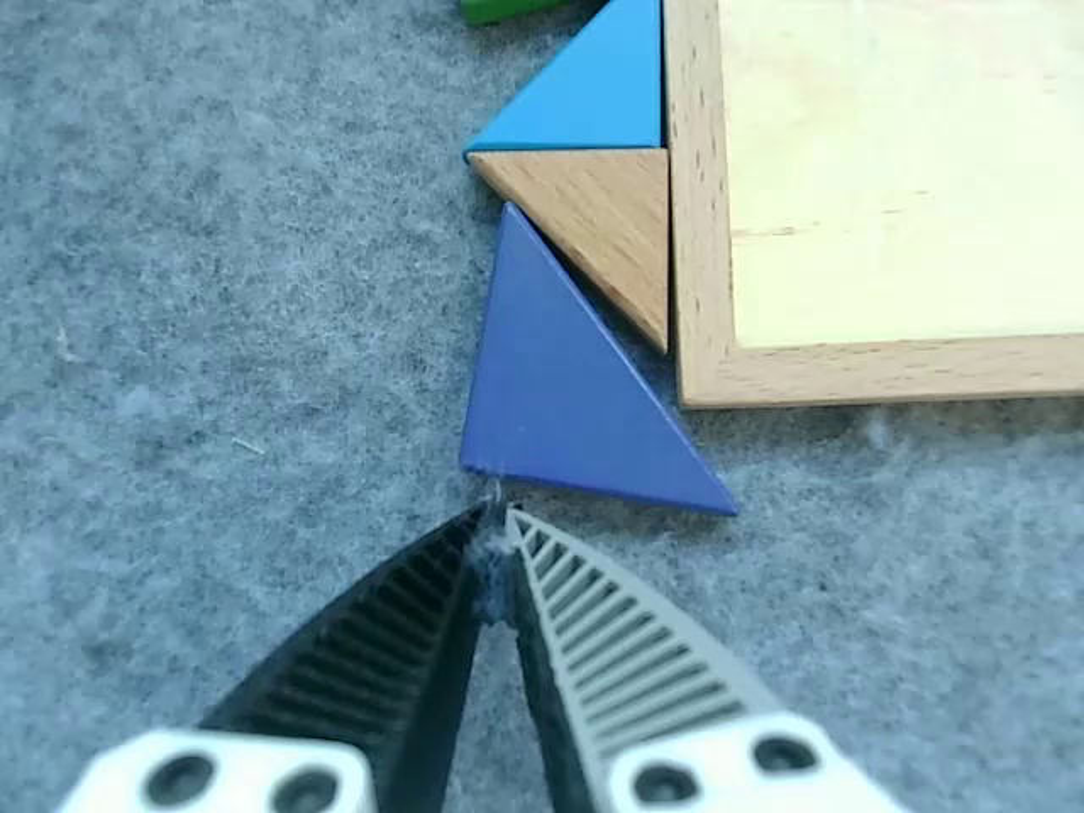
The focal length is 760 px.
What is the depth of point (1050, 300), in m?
0.125
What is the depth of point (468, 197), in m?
0.137
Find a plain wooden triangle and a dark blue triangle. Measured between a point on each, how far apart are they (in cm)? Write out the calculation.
Plain wooden triangle: at (600, 202), depth ≈ 12.6 cm
Dark blue triangle: at (563, 414), depth ≈ 12.3 cm
Difference in the image plane ≈ 3.5 cm
Depth difference = 12.6 − 12.3 = 0.3 cm
Distance = √(difference in the image plane² + depth difference²) = √(3.5² + 0.3²) = 3.5 cm
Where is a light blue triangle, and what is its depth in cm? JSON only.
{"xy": [597, 97], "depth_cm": 12.8}
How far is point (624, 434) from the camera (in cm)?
12.2
